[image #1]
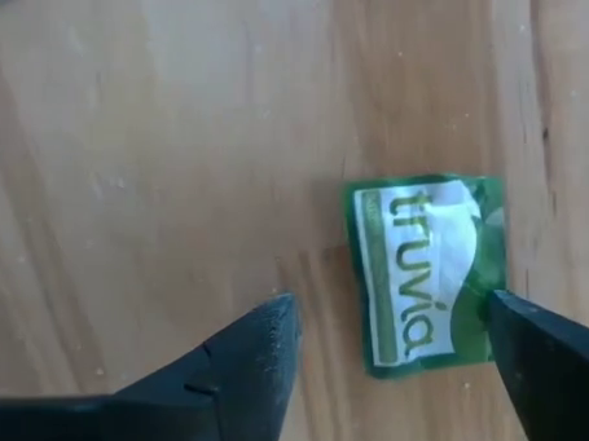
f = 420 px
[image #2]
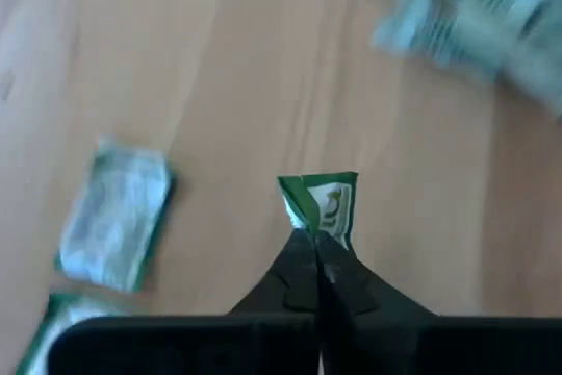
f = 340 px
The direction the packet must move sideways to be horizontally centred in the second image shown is right.
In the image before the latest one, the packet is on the right.
